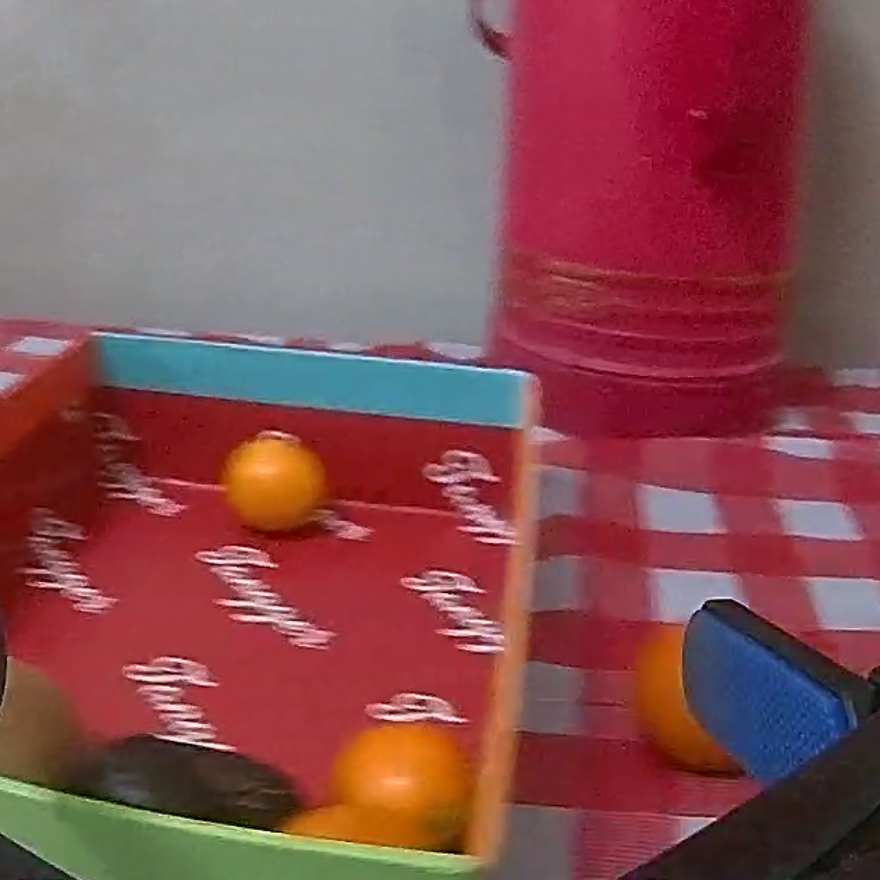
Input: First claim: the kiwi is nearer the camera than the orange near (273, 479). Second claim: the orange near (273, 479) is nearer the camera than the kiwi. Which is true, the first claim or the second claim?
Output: the first claim
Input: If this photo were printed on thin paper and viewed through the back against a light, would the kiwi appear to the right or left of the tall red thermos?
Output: right
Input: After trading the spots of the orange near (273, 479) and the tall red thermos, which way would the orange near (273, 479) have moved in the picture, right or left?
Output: right
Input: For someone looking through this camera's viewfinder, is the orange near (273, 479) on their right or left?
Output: left
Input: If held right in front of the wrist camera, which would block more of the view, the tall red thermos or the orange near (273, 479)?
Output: the tall red thermos
